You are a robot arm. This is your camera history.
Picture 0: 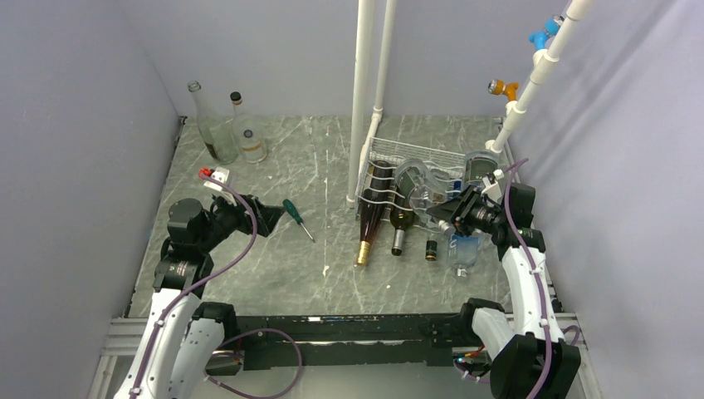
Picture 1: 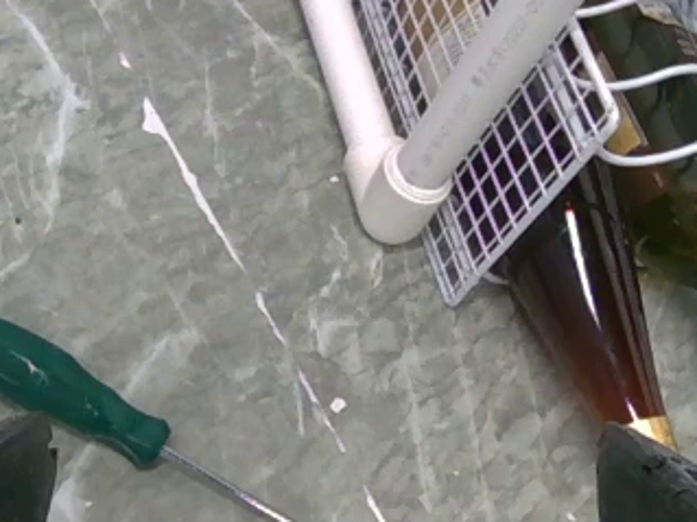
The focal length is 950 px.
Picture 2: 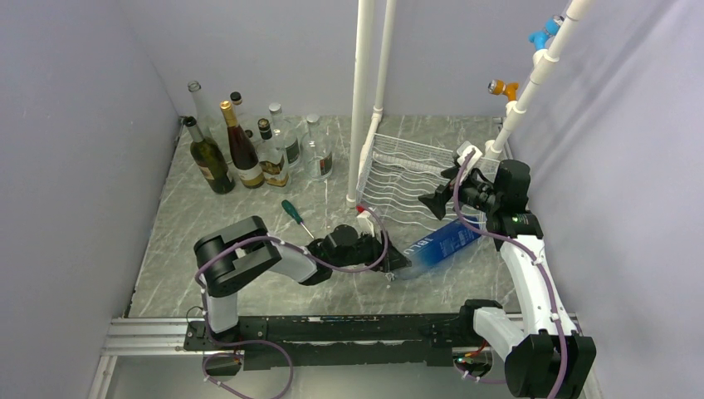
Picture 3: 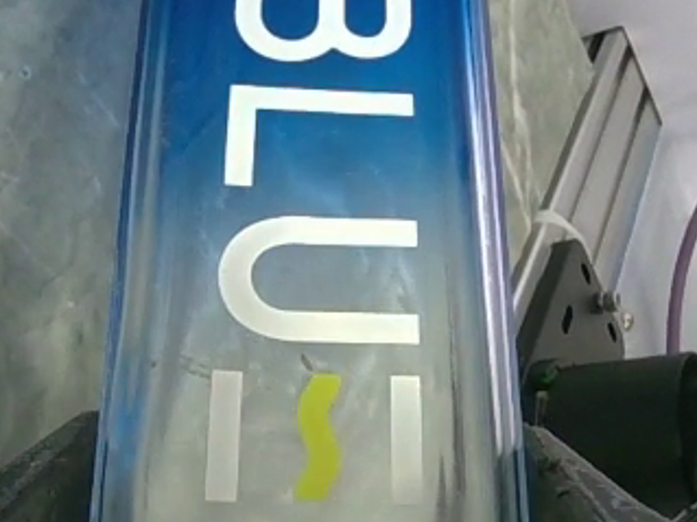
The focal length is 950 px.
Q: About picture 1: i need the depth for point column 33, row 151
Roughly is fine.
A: Looks like 43 centimetres.
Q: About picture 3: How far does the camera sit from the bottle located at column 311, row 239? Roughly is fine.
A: I'd say 14 centimetres.
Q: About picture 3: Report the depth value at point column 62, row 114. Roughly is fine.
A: Maybe 21 centimetres.
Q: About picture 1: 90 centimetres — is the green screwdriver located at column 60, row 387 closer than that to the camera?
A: yes
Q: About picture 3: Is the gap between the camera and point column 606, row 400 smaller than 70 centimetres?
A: yes
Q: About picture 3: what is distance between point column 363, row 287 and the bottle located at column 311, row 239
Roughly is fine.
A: Roughly 1 centimetre.
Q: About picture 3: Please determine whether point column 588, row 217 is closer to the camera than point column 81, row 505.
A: no
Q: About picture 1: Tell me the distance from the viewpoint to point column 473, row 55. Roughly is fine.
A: Looks like 37 centimetres.
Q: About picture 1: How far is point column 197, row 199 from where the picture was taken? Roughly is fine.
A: About 44 centimetres from the camera.
